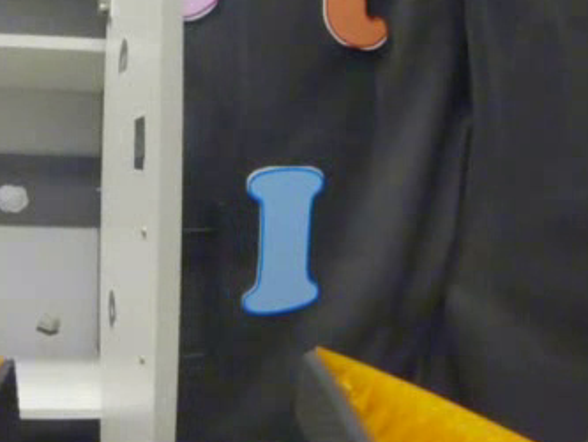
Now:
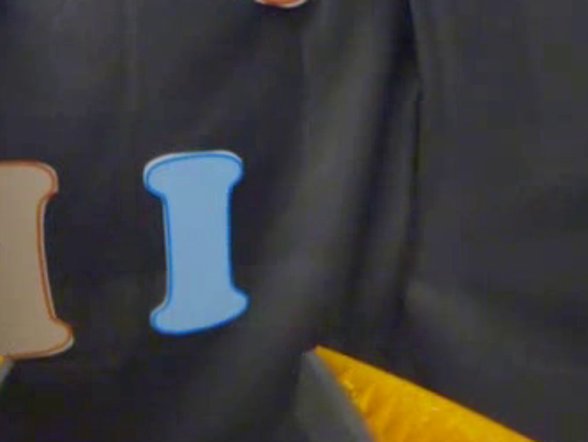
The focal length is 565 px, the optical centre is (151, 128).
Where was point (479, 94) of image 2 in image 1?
[519, 129]
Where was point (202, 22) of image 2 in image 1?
[297, 58]
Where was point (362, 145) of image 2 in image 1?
[420, 168]
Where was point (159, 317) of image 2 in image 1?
[248, 299]
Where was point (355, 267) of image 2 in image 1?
[407, 269]
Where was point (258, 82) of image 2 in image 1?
[340, 110]
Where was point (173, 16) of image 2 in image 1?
[277, 54]
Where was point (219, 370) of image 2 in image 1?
[290, 348]
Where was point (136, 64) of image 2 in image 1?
[246, 93]
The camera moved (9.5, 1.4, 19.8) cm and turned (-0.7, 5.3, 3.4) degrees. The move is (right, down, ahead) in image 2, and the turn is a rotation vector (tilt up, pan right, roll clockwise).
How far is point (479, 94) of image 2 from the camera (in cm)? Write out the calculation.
Match in image 1: (519, 129)
Lens distortion: too large to triangulate
Estimated depth ≈ 87.3 cm
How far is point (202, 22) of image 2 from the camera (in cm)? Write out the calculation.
Match in image 1: (297, 58)
Lens distortion: too large to triangulate
Estimated depth ≈ 88.0 cm
